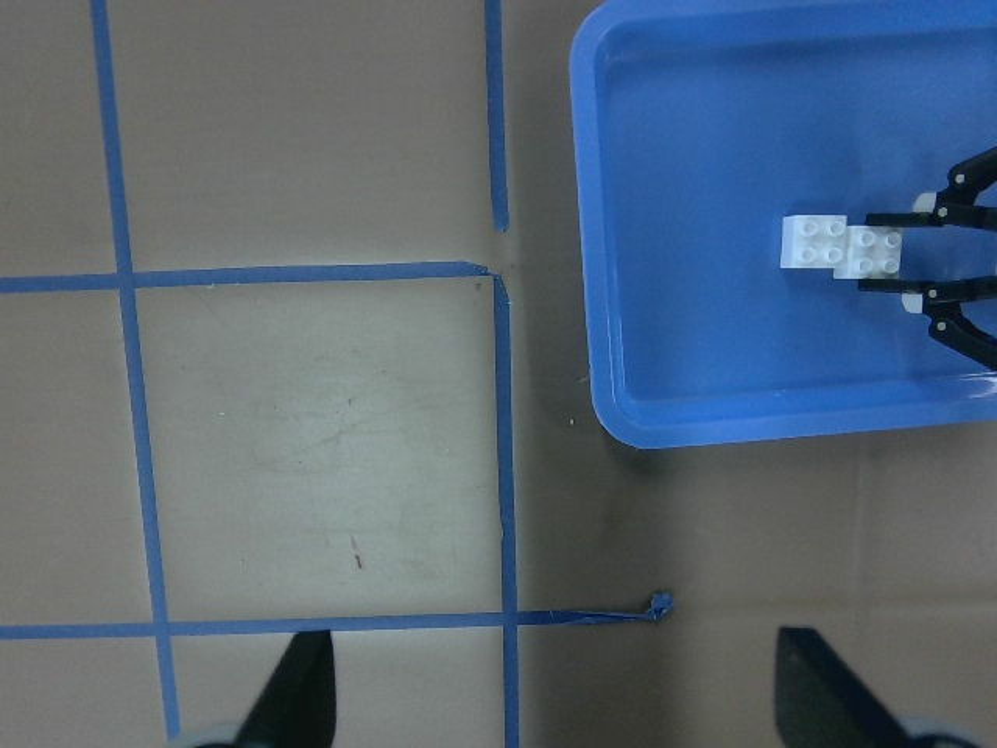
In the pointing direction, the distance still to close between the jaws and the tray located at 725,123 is 31 centimeters.
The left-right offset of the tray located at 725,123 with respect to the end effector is 12 centimeters right.
